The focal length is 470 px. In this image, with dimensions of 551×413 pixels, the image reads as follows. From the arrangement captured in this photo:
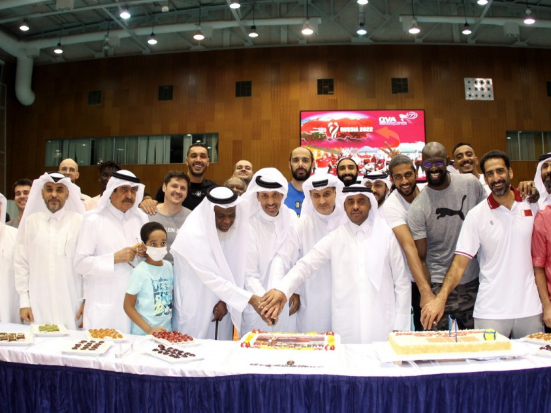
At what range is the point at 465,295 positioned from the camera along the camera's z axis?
11.6 feet

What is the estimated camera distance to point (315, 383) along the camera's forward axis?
226 centimetres

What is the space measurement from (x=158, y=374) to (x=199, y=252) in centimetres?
98

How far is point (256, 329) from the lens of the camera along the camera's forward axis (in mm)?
3312

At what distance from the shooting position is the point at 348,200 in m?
3.27

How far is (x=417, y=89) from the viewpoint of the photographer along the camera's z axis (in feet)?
47.8

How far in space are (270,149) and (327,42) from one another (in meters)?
3.81

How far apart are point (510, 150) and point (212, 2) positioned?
9.98 metres

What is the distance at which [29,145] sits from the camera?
15934mm

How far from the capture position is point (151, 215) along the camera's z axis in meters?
3.99

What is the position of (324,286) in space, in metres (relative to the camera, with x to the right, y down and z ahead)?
(0.37, 0.61, 3.59)

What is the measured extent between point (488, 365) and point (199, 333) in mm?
1873

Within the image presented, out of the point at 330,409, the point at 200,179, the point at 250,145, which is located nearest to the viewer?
the point at 330,409

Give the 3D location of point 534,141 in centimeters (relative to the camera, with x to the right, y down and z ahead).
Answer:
(801, -200, 1472)

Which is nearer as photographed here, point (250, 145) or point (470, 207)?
point (470, 207)

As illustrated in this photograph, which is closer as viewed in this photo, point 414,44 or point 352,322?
point 352,322

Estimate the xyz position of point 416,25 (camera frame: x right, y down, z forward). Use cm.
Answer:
(372, -477, 1247)

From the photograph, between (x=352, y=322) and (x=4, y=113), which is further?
(x=4, y=113)

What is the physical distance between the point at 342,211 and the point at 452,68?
12862 mm

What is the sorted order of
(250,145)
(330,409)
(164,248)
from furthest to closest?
(250,145) > (164,248) > (330,409)

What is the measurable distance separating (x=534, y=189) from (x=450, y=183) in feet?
1.83

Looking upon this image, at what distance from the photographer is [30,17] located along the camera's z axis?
12.6 metres

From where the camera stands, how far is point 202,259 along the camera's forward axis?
3197 millimetres
